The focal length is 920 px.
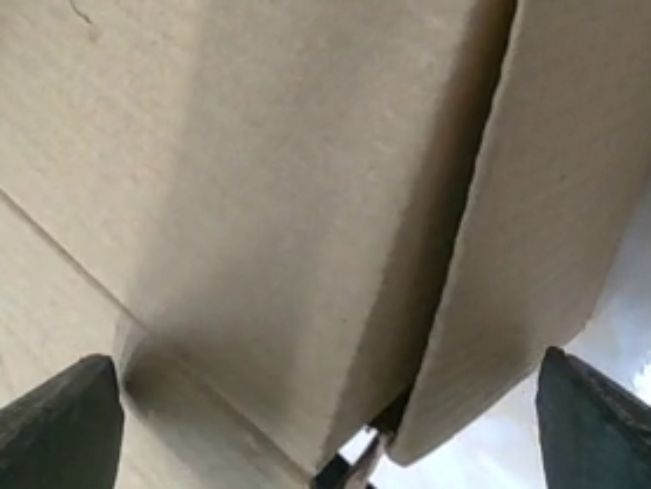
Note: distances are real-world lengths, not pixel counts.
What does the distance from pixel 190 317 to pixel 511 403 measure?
0.085m

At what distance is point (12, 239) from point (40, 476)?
0.069 metres

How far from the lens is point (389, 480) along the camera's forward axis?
23.6cm

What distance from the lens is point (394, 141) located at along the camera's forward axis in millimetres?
101

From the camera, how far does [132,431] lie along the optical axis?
0.154m

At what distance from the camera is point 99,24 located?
0.440 feet

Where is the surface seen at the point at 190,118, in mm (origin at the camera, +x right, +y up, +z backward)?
(-18, 17, -125)

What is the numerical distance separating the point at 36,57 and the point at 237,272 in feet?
0.175

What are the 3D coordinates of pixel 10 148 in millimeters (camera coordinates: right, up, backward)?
(-54, 17, -160)

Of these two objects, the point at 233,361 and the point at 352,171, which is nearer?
the point at 352,171

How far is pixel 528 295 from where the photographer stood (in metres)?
0.134

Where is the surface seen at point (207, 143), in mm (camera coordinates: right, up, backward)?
(-16, 13, -124)

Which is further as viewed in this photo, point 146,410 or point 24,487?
point 146,410

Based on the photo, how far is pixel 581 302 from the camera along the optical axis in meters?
0.157

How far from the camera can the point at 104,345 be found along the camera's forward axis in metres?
0.155

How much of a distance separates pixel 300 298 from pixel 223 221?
0.016 metres

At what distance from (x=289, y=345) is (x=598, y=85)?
0.169 ft

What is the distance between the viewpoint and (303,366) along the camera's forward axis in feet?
0.396

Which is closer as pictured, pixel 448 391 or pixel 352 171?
pixel 352 171

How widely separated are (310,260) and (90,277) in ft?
0.172

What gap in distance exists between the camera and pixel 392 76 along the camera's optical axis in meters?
0.099
